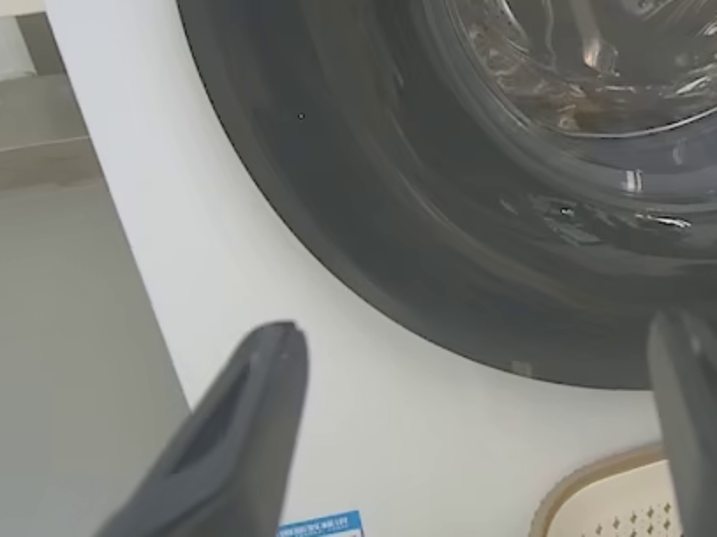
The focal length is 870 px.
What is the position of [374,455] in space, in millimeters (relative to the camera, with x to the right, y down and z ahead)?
(10, 106, 515)

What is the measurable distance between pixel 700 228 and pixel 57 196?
89.9 centimetres

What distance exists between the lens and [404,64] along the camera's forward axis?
37.8 centimetres

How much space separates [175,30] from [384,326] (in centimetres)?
18.3

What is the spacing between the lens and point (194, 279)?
0.432 metres

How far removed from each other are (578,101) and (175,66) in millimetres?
202

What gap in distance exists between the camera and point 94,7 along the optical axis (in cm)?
35.1

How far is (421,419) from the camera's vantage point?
0.504 metres

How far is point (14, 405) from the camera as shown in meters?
0.846

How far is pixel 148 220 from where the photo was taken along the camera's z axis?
1.350ft

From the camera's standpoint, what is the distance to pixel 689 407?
0.087 m

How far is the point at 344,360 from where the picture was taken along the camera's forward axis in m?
0.470

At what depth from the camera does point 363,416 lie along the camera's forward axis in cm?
49.6

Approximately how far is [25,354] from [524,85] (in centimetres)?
64.7

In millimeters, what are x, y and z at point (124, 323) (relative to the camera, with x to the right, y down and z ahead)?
(-228, 53, 922)

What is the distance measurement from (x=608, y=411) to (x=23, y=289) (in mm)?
690

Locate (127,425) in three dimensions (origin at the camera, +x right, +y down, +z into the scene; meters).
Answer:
(-0.196, 0.134, 0.811)
